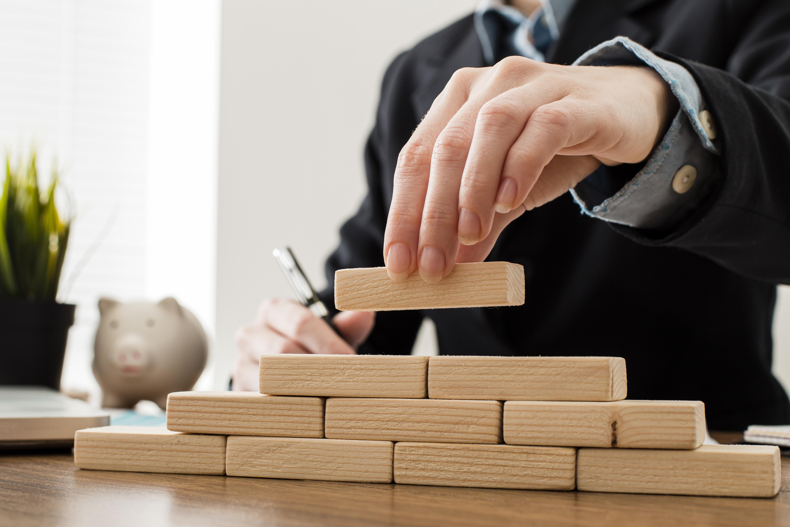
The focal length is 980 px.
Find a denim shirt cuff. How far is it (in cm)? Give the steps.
Location: (665, 159)
Endpoints: (656, 55), (656, 227)
Apparent size = 227 − 55 = 172 px
Real size ≈ 8.2 cm
Depth = focal length × real size / apparent size = 980 × 8.2 / 172 = 46.7 cm
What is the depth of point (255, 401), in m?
0.408
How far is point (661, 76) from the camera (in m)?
0.451
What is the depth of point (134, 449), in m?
0.413
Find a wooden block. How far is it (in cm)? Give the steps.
Location: (683, 470)
Endpoints: (577, 470), (780, 472)
Apparent size = √((780 − 577)² + (472 − 470)²) = 203 px
Real size ≈ 7.7 cm
Depth = focal length × real size / apparent size = 980 × 7.7 / 203 = 37.2 cm
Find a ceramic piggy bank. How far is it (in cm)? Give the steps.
Location: (146, 352)
Endpoints: (93, 372), (202, 329)
Apparent size = √((202 − 93)² + (372 − 329)²) = 117 px
Real size ≈ 8.4 cm
Depth = focal length × real size / apparent size = 980 × 8.4 / 117 = 70.4 cm
